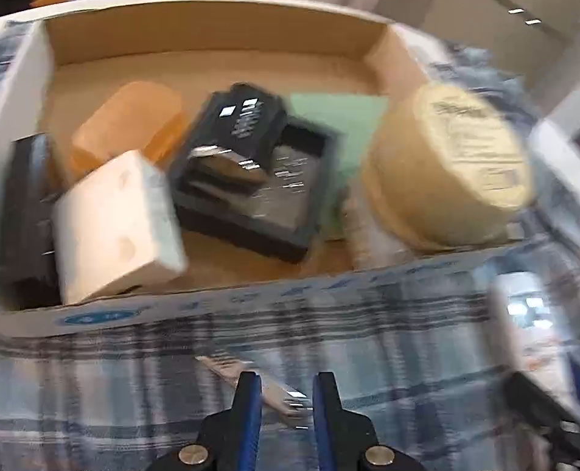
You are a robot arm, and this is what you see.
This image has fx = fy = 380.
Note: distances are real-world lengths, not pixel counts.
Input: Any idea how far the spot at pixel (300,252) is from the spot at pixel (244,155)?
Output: approx. 46 mm
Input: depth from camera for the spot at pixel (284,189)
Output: approx. 167 mm
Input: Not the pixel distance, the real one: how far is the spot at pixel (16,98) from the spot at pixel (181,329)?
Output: approx. 143 mm
